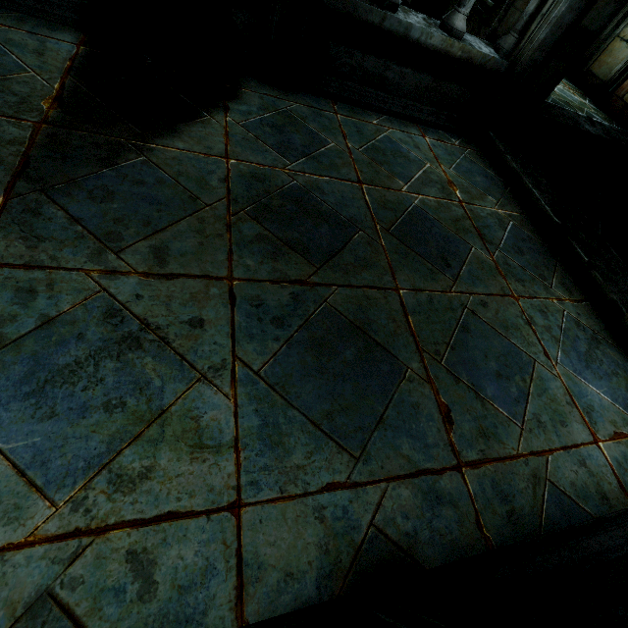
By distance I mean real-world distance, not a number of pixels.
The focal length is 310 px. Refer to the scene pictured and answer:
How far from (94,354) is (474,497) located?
2329 mm

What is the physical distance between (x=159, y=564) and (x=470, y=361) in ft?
7.59

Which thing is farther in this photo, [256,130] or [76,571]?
[256,130]

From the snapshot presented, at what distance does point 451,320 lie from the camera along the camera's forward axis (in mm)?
2658

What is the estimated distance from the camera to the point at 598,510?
2.12m

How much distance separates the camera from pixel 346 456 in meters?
1.80

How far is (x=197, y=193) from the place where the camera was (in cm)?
251

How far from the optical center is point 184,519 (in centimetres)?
143

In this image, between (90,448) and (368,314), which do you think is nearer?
(90,448)

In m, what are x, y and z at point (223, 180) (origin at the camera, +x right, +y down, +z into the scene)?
(-0.78, -1.15, 2.69)

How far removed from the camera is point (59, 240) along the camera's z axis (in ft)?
6.37

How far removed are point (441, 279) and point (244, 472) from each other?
230 cm

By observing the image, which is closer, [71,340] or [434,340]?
[71,340]

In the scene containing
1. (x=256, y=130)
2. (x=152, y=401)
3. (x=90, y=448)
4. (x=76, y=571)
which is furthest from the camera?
(x=256, y=130)

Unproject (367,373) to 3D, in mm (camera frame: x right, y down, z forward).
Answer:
(362, 402, 2127)

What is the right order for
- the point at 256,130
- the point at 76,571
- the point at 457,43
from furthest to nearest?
the point at 457,43
the point at 256,130
the point at 76,571

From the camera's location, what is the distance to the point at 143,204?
229 cm

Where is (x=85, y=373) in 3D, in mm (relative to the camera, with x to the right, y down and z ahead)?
(-1169, 304, 1609)

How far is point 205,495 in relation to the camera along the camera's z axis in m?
1.50

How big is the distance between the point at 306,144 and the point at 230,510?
11.1 feet

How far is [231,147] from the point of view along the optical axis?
2.96m

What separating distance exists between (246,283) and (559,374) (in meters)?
2.76

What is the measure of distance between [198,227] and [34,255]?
973 millimetres
